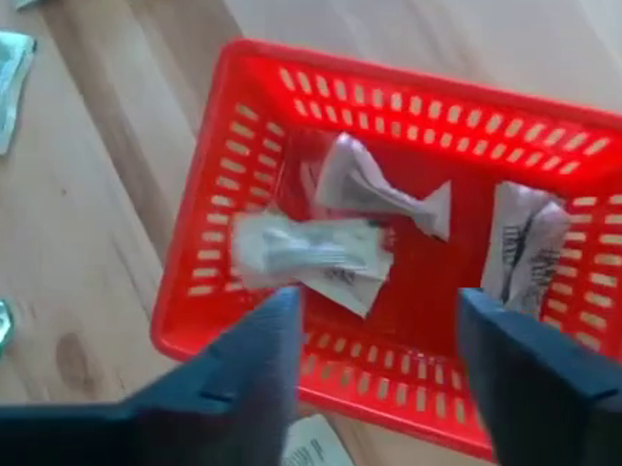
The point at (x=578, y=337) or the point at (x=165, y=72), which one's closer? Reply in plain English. the point at (x=578, y=337)
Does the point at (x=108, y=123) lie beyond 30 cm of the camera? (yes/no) No
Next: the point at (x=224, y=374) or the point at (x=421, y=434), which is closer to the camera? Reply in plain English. That would be the point at (x=224, y=374).
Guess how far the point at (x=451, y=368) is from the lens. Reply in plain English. I'd say 19 cm.
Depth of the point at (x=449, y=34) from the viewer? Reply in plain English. About 20 cm.
